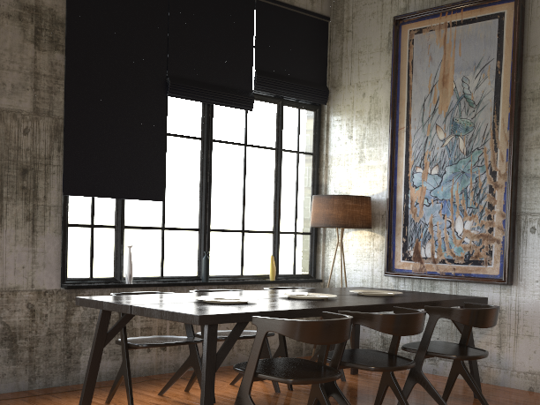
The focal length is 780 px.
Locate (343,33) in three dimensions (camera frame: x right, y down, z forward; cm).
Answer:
(94, -216, 1028)

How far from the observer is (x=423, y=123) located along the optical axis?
924cm

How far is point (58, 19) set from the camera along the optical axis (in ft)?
25.2

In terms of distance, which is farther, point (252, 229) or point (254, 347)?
point (252, 229)

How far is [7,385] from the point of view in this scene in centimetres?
720

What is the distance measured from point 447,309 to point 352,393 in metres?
1.66

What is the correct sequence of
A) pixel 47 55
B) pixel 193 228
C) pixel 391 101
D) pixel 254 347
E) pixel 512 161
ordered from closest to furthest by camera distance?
pixel 254 347
pixel 47 55
pixel 512 161
pixel 193 228
pixel 391 101

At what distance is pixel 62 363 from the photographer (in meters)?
7.60

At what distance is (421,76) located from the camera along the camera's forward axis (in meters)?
9.29

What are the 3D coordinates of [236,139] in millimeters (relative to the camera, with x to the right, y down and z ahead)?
(-395, -739, 9393)

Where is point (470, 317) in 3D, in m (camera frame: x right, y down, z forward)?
(1.69, 0.96, 6.54)

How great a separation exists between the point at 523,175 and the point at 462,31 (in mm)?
1795

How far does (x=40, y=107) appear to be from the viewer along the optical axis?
7511 mm

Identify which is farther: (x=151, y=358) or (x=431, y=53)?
(x=431, y=53)

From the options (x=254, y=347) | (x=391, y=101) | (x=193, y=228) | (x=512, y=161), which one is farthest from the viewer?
(x=391, y=101)

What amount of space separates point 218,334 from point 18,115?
2785mm

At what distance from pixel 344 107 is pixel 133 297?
4.73 m

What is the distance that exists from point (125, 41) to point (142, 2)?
49 centimetres

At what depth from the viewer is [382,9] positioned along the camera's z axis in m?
9.85

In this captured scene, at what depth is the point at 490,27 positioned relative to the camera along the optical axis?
8.69m

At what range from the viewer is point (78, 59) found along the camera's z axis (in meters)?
7.83

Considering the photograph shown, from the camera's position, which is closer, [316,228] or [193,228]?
[193,228]

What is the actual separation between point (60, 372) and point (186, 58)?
3.65 m
